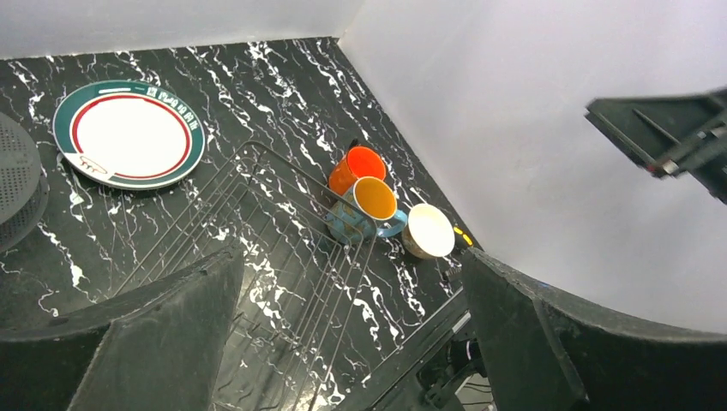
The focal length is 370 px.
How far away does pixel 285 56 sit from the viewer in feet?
2.801

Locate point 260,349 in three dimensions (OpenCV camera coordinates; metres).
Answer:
(-0.141, 0.205, 0.538)

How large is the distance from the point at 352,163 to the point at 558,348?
2.088 feet

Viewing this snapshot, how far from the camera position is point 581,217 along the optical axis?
72.8cm

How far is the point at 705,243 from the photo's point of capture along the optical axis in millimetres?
610

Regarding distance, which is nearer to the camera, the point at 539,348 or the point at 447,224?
the point at 539,348

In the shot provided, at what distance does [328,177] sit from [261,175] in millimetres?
138

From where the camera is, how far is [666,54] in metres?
0.564

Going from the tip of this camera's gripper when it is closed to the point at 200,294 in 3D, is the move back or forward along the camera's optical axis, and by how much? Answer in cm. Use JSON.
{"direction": "back", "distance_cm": 4.1}

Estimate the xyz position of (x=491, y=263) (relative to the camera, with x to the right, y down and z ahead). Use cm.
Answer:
(4.4, 1.8, 11.9)

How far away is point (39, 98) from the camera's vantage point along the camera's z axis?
54.4cm

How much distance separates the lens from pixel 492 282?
0.381 ft

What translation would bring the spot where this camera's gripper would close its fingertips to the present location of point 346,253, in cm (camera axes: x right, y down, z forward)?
(-1.6, 6.4, 53.8)

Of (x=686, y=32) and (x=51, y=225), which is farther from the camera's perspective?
(x=686, y=32)

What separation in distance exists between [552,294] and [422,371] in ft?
2.059

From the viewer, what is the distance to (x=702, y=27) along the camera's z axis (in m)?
0.529

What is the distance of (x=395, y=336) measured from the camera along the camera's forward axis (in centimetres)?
66.1

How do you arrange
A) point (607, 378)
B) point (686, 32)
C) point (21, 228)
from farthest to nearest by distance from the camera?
point (686, 32) > point (21, 228) > point (607, 378)

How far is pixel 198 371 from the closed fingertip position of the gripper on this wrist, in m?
0.068

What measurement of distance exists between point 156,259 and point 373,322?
1.188ft

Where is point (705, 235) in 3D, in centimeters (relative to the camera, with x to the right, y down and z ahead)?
(57.8, 4.4, 60.6)

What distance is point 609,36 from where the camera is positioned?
60.4 centimetres

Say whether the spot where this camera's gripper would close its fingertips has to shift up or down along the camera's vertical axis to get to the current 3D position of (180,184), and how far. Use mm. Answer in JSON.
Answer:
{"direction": "up", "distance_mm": 57}

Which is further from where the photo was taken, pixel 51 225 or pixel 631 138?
pixel 51 225

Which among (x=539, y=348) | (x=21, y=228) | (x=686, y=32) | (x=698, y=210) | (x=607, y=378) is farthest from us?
(x=698, y=210)

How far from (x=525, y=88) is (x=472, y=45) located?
0.472 ft

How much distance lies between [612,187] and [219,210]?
699 mm
